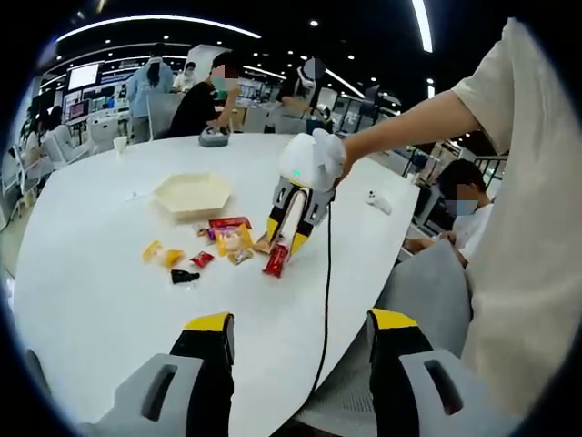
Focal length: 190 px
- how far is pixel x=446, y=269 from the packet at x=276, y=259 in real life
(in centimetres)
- 34.2 cm.
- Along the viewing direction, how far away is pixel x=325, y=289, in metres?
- 0.345 m.
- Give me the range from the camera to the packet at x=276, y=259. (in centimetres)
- 35.4 cm.
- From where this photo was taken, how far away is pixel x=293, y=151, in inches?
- 8.7 in.
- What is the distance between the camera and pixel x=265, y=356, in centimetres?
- 21.6 cm.
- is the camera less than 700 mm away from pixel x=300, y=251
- Yes.
